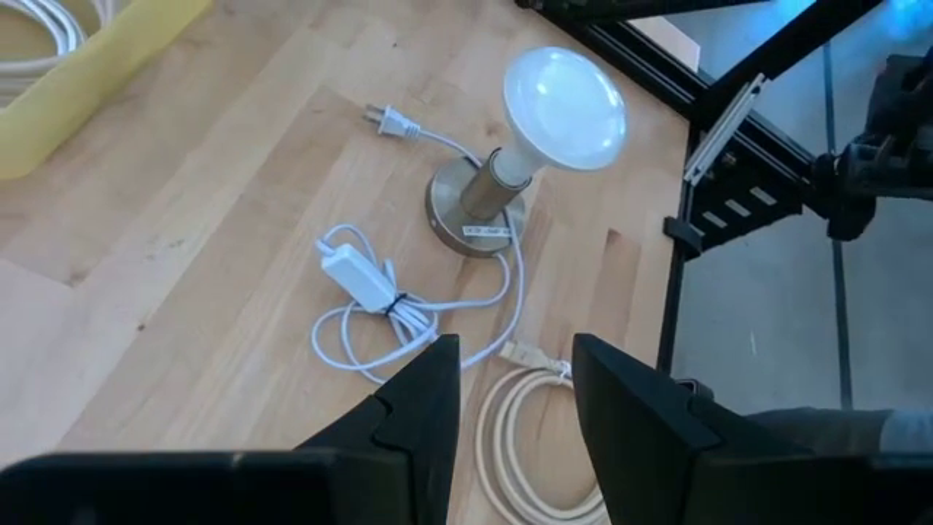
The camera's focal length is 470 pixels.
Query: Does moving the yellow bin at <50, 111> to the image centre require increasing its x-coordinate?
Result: yes
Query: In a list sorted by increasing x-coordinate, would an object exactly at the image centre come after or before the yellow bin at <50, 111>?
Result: after
